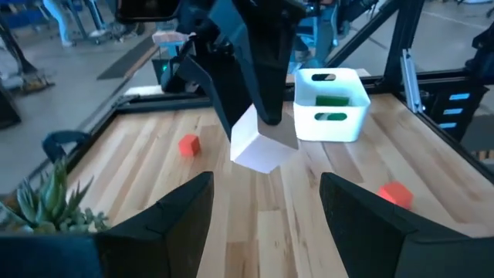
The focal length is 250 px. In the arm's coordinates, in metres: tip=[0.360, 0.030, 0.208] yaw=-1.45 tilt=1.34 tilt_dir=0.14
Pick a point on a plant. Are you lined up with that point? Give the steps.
Plant: pixel (42, 213)
Where the gripper would land if it went straight down: below the picture
Offset right in the picture ≈ -0.266 m
Offset up in the picture ≈ 0.114 m
Picture right, in the arm's axes = (cos(yaw), sin(yaw)) = (cos(-1.45), sin(-1.45)) = (0.121, -0.993)
Picture up, in the arm's axes = (-sin(yaw), cos(yaw)) = (0.993, 0.121)
Move = offset right × picture right + offset up × picture up = -0.266 × (0.121, -0.993) + 0.114 × (0.993, 0.121) = (0.081, 0.278) m
Goal = tip + move = (0.360, 0.030) + (0.081, 0.278) = (0.441, 0.308) m
Distance to move = √(0.081² + 0.278²) = 0.290 m
Lined up (within 0.02 m)? 0.290 ≥ 0.02, so no
